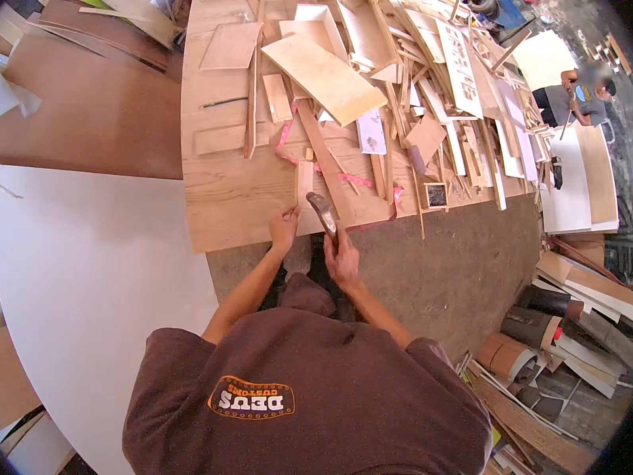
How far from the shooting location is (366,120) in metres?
0.734

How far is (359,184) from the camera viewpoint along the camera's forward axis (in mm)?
762

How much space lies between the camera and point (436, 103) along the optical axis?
0.793 metres

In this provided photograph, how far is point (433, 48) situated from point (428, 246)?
138.5 cm

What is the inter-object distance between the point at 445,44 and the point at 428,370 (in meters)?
1.144

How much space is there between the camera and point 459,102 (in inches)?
26.36

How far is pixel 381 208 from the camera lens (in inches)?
30.74

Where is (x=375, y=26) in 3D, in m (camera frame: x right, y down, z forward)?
(0.246, -0.807, 0.653)

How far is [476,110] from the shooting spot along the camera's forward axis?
0.688 meters

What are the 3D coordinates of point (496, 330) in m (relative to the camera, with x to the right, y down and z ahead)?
(1.828, 0.950, 1.811)

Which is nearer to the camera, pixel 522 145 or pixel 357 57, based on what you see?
pixel 357 57

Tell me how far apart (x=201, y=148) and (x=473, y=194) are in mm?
1050

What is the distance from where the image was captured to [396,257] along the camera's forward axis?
1.692m

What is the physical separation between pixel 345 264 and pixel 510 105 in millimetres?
1159

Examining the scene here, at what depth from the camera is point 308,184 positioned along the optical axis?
65.4cm

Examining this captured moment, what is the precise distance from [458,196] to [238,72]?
3.072ft

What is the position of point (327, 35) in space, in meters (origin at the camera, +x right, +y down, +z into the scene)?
(0.056, -0.768, 0.691)

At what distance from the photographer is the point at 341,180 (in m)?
0.734

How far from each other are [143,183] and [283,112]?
810mm
